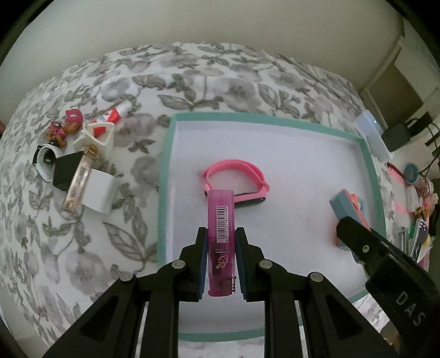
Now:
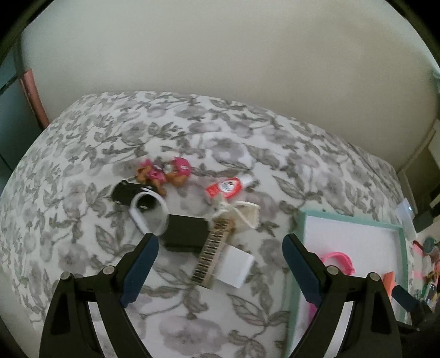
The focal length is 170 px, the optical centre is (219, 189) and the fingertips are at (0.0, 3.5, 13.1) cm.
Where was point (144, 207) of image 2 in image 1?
[48, 160]
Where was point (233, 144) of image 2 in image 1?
[122, 80]
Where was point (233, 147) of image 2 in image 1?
[121, 82]
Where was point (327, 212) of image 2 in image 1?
[215, 113]
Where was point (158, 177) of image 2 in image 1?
[58, 132]
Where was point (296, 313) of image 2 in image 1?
[165, 239]
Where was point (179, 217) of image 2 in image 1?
[63, 157]
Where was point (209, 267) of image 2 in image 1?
[68, 193]
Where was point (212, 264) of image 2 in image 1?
[71, 188]
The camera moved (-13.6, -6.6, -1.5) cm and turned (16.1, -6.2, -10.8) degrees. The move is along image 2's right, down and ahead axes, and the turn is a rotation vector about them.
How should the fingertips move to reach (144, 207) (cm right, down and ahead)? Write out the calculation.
In image 1: (48, 160)
Lens distortion: too large to triangulate
Estimated depth ~ 21.2 cm
Right of the camera ~ -10.0 cm
Down from the camera ~ 2.5 cm
From the fingertips = (right, down, depth) - fingertips = (-10.0, 2.5, 21.2) - (0.0, 3.5, 13.1) = (-10.0, -1.0, 8.1) cm
Between the fingers? no
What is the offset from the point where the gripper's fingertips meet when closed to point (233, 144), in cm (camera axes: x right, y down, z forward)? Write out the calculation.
In image 1: (122, 80)
Lens distortion: too large to triangulate
Estimated depth ~ 29.3 cm
Right of the camera ~ 2.5 cm
Down from the camera ~ -8.0 cm
From the fingertips = (right, down, depth) - fingertips = (2.5, -8.0, 29.3) - (0.0, 3.5, 13.1) = (2.5, -11.5, 16.2) cm
Between the fingers? no
